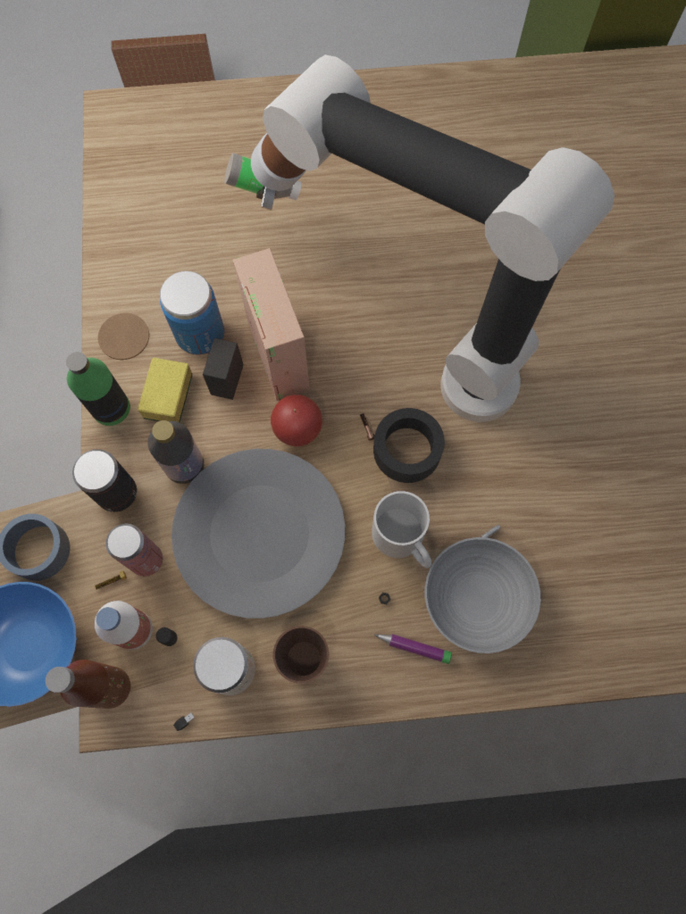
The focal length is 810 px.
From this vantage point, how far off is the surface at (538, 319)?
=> 139 cm.
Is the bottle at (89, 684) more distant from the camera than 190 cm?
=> No.
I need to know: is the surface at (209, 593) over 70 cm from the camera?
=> Yes.
